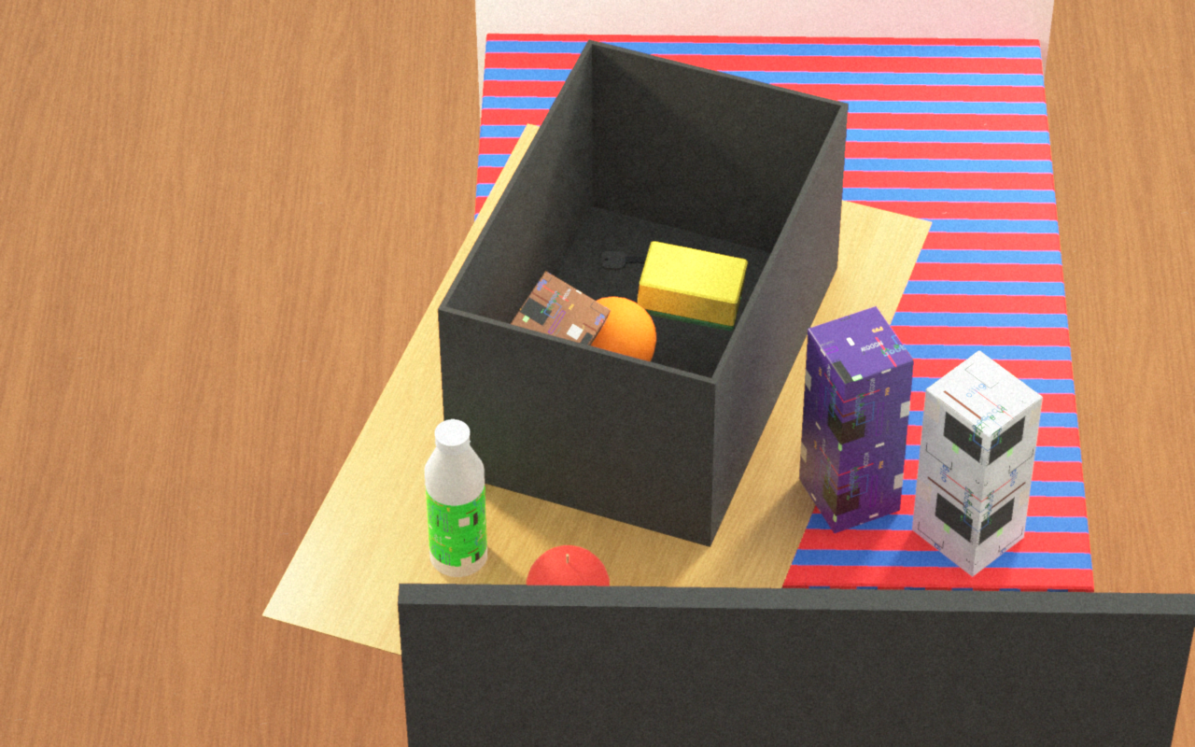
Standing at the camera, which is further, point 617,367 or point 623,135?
point 623,135

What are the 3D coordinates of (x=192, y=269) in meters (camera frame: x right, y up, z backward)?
(-0.520, 0.134, -4.405)

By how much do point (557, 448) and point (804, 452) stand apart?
0.751ft

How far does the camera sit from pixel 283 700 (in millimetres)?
3935

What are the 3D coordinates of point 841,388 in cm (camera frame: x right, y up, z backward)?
(21.4, -1.3, -300.3)

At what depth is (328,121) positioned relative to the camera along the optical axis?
15.064ft

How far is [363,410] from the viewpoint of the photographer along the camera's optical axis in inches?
166.88

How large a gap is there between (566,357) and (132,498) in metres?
1.26

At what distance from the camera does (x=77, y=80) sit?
15.251ft

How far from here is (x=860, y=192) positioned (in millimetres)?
3445

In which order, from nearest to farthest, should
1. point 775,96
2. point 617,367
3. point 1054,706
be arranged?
point 1054,706 → point 617,367 → point 775,96

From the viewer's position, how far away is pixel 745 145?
129.50 inches

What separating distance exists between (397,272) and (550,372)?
1387 mm

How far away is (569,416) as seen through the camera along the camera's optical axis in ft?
10.07

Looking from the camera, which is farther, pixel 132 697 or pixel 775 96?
pixel 132 697

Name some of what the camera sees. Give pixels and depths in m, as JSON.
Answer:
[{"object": "bottle", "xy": [456, 502], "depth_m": 3.032}, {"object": "box", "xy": [976, 462], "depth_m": 3.004}]

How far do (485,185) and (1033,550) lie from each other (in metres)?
0.70

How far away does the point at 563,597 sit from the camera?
2589 millimetres
